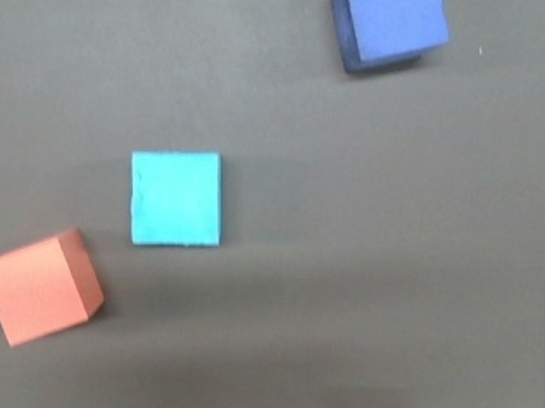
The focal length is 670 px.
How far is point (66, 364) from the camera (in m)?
0.52
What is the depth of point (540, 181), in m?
0.49
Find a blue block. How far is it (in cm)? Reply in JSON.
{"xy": [175, 186], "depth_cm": 44.7}
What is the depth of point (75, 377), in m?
0.52
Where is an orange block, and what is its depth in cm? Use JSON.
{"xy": [45, 286], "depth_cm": 45.5}
